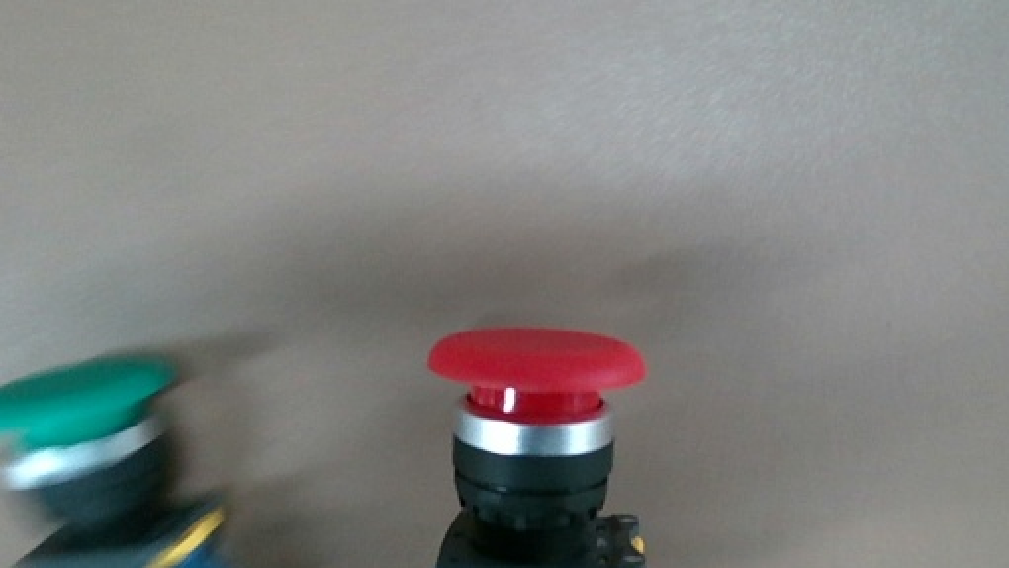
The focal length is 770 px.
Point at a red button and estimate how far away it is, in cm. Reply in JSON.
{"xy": [533, 363], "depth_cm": 13.8}
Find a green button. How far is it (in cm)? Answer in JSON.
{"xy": [76, 402], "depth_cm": 16.8}
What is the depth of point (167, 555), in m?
0.179
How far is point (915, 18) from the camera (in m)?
0.174
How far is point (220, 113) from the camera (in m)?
0.177
